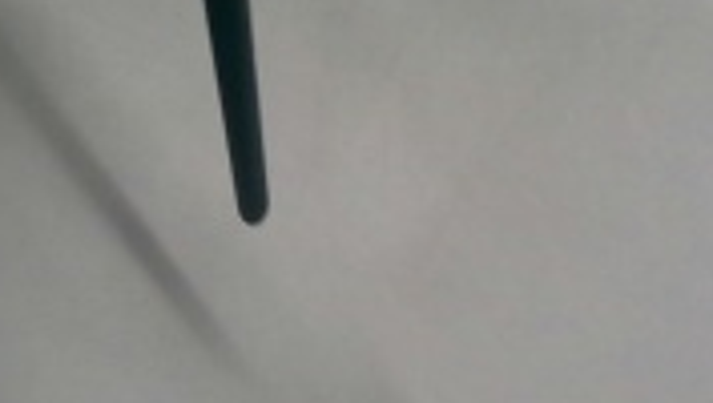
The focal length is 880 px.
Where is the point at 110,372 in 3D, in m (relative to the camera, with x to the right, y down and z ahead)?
(-0.050, 0.035, 0.172)

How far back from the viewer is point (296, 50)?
21.4 cm

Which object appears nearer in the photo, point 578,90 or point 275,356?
point 275,356

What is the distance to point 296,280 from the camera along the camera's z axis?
183mm

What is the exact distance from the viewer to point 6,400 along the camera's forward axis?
0.551 feet

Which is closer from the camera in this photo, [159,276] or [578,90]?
[159,276]

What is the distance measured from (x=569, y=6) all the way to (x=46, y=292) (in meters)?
0.141

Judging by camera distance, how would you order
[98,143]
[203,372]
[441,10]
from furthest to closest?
1. [441,10]
2. [98,143]
3. [203,372]

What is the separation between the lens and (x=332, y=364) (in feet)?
0.568

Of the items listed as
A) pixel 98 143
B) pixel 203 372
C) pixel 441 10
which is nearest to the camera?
pixel 203 372

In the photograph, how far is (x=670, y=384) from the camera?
0.565 ft

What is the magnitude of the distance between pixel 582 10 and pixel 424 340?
0.095 metres

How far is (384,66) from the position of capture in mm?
211

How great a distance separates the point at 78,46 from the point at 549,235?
0.121m

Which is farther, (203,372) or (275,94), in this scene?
(275,94)

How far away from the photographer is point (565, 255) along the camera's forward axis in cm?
18.6

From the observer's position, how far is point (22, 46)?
21.4cm

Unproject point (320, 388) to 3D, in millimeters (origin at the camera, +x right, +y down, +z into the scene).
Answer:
(-7, 37, 170)

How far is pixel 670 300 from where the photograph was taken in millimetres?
181

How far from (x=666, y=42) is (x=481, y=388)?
0.099m

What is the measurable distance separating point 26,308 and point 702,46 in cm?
16.5

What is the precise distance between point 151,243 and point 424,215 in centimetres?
5.9

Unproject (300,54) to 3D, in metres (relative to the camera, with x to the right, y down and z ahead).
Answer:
(-0.014, -0.035, 0.213)
